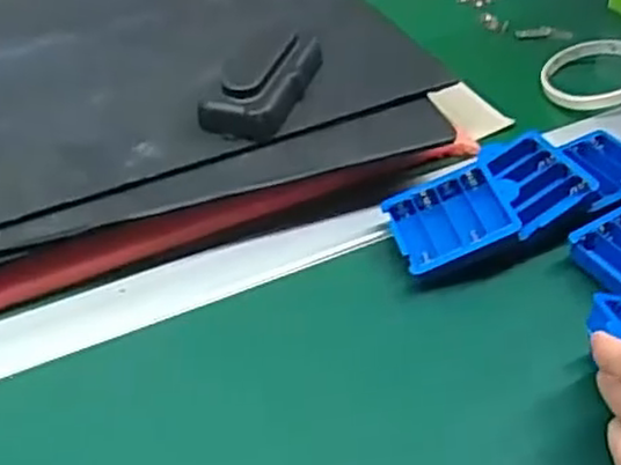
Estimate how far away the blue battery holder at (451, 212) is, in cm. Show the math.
Edge pixels: (399, 252), (510, 204)
Physical size ~ 7.3 cm
Size in the image = sqrt((510 - 399)**2 + (252 - 204)**2) = 121 px
Focal length ~ 830 px
Depth = focal length * physical size / size in the image = 830 * 7.3 / 121 = 50.1 cm
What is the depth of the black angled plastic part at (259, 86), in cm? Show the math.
Edge pixels: (296, 32), (226, 137)
Physical size ~ 8.0 cm
Size in the image = sqrt((296 - 226)**2 + (137 - 32)**2) = 126 px
Depth = focal length * physical size / size in the image = 830 * 8.0 / 126 = 52.7 cm
